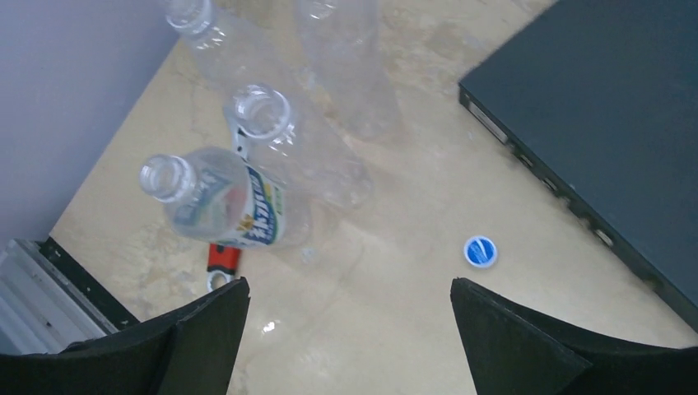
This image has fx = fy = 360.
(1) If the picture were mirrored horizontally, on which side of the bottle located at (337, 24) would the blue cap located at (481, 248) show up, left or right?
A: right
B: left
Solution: B
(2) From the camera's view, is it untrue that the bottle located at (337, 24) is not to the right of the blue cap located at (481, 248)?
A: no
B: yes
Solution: A
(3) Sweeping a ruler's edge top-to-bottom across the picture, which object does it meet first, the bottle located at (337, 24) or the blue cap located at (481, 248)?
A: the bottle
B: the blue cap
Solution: A
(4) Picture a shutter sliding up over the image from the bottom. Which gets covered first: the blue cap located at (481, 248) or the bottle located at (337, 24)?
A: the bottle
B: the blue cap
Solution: B
